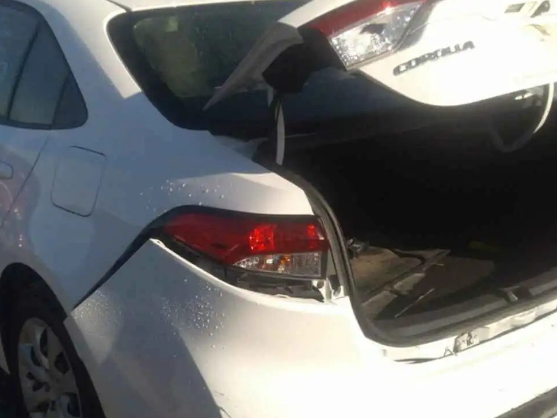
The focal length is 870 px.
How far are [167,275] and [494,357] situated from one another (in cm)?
94

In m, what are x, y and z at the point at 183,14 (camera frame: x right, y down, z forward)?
(-0.33, -0.68, 3.04)

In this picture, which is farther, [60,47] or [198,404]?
[60,47]

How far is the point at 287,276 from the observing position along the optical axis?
7.13 ft

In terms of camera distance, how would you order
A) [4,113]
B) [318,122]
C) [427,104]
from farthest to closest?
[4,113]
[318,122]
[427,104]

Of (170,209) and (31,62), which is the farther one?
(31,62)

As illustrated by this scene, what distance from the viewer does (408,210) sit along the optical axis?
11.8ft

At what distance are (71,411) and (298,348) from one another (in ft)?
3.34

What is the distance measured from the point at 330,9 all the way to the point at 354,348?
0.83 m

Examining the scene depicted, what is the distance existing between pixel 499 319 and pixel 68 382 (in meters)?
1.34

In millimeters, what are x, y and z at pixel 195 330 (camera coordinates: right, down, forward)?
(-209, 305, 2174)

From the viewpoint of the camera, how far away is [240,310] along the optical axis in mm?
2143

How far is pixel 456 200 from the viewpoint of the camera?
3578 mm

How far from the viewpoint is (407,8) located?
6.73 ft

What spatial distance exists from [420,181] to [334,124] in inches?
39.8

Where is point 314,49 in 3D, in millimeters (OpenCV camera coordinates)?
(83, -374, 2066)

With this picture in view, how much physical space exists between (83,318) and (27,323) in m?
0.52

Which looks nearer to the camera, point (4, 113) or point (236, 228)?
point (236, 228)

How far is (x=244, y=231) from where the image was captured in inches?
84.7

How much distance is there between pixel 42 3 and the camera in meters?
3.11

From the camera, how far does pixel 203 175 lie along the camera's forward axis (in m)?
2.26

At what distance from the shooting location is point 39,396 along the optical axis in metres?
2.94

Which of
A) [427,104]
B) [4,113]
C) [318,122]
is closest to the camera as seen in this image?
[427,104]
